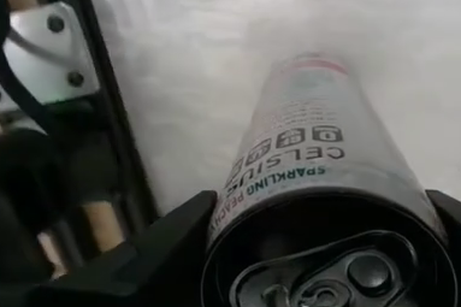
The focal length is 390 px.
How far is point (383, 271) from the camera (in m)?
0.082
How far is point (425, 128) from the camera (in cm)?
22.7
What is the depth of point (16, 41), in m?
0.211
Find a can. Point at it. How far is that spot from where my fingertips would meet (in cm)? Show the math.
Where the fingertips would meet: pixel (310, 206), depth ≈ 11.0 cm
Can: pixel (327, 278), depth ≈ 8.2 cm
Forward = object depth - fingertip depth = 8.2 - 11.0 = -2.8 cm
Right of the fingertips ≈ 0.1 cm
Down from the fingertips ≈ 1.1 cm
Total distance = sqrt(forward^2 + right^2 + down^2) = sqrt((-2.8)^2 + 0.1^2 + 1.1^2) = 3.0 cm
